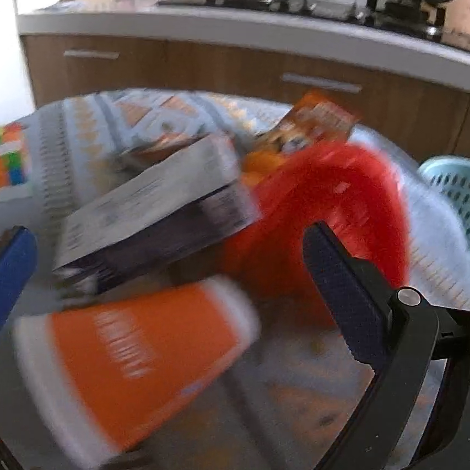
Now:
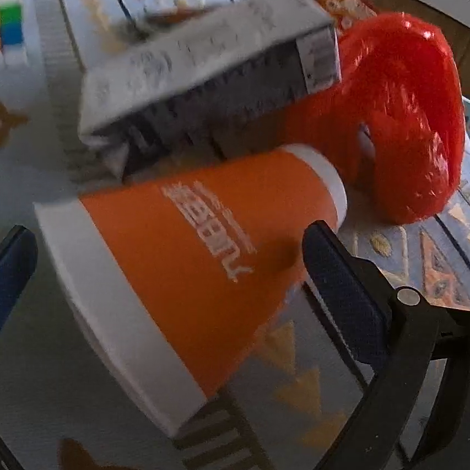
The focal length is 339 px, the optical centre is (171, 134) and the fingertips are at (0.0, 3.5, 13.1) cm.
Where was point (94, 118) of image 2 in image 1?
[64, 255]
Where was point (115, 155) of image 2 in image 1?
[85, 281]
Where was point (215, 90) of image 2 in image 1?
[150, 237]
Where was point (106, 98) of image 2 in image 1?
[75, 239]
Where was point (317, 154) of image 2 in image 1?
[231, 286]
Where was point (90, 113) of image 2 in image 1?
[62, 251]
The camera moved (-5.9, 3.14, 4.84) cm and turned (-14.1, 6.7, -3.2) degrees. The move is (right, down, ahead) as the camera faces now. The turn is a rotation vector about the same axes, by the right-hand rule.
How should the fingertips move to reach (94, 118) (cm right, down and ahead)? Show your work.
Same point in image 1: (64, 255)
Lens distortion: too large to triangulate
Depth ≈ 16.2 cm
Right of the camera = (x − centre x) × depth / focal length = (94 − 171) × 16.2 / 339 = -3.7 cm
Down from the camera = (y − centre y) × depth / focal length = (118 − 134) × 16.2 / 339 = -0.8 cm
Offset = (right, down, depth) − fingertips = (-3.7, -0.8, 16.2) − (0.0, 3.5, 13.1) = (-3.7, -4.3, 3.1) cm
If I closed now, would that point be between the fingertips? no
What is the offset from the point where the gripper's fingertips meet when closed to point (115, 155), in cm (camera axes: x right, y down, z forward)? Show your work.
Same point in image 1: (85, 281)
Lens distortion: too large to triangulate
Depth ≈ 17.0 cm
Right of the camera = (x − centre x) × depth / focal length = (115 − 171) × 17.0 / 339 = -2.8 cm
Down from the camera = (y − centre y) × depth / focal length = (155 − 134) × 17.0 / 339 = 1.1 cm
Offset = (right, down, depth) − fingertips = (-2.8, 1.1, 17.0) − (0.0, 3.5, 13.1) = (-2.8, -2.4, 3.9) cm
If I closed now, would that point be between the fingertips? no
